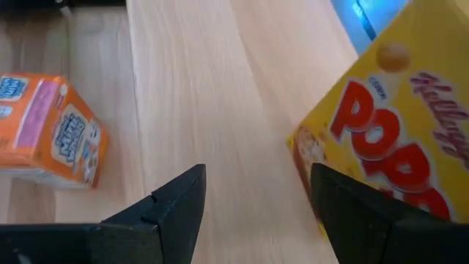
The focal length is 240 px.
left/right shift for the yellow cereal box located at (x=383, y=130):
4.8 cm right
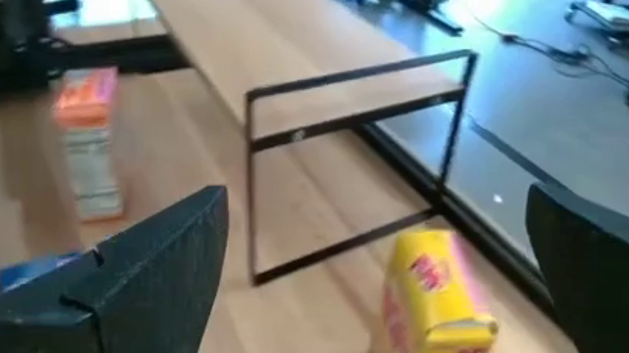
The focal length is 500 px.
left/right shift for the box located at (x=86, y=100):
21.8 cm left
